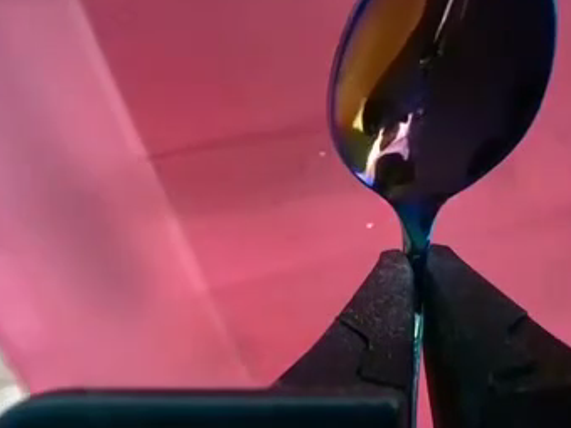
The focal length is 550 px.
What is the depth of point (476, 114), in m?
0.10
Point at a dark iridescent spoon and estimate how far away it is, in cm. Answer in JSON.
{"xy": [444, 59], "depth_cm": 9.5}
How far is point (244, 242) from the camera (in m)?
0.16
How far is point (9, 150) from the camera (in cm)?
14.5
